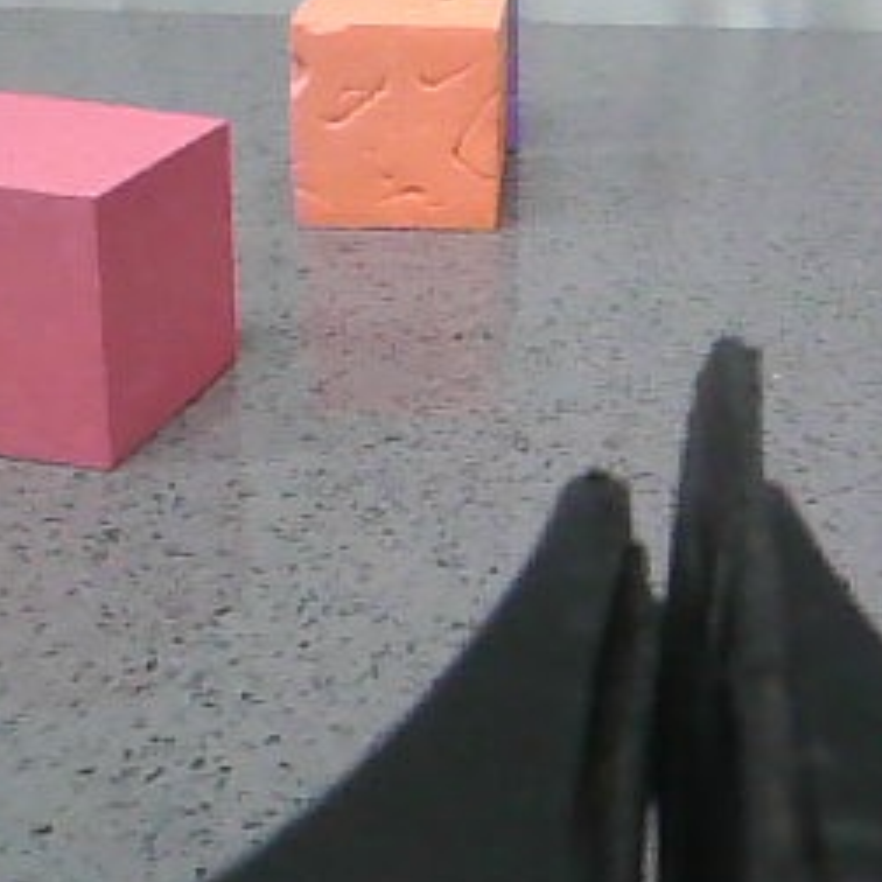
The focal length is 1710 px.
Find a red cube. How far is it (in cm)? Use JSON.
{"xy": [33, 243], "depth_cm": 34.9}
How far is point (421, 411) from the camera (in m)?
0.40
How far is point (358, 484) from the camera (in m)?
0.36
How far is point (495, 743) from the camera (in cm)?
8.2
